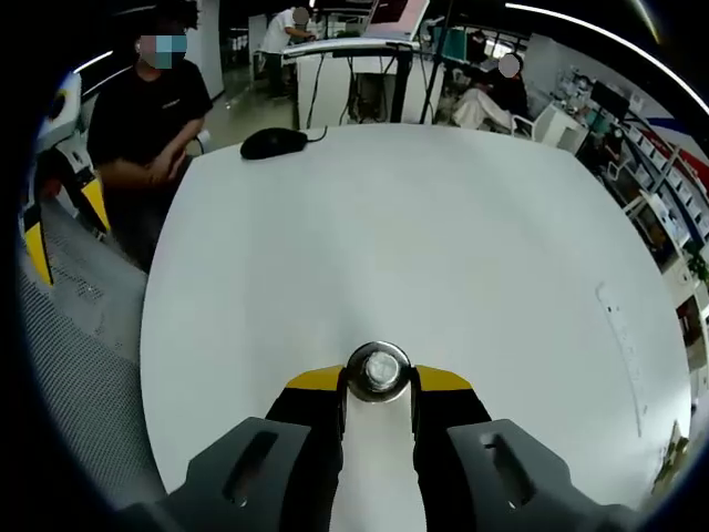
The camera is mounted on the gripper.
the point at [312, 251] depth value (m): 0.228
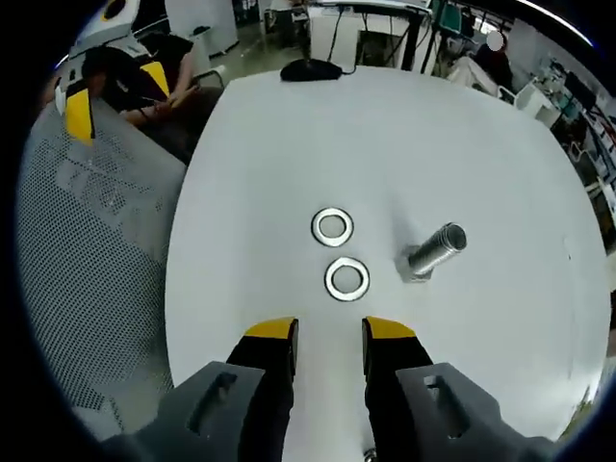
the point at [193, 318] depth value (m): 0.143
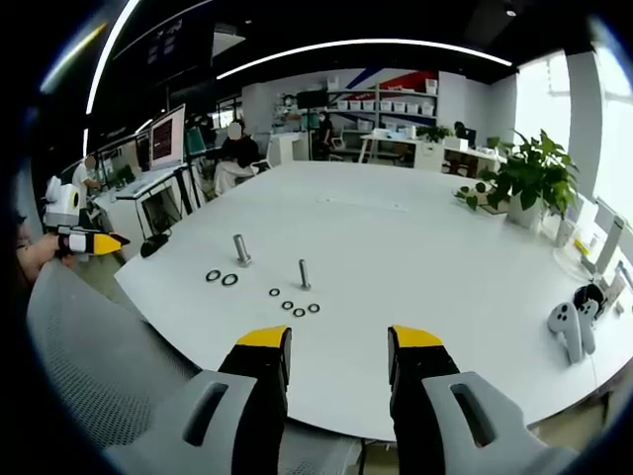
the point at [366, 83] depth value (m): 4.618
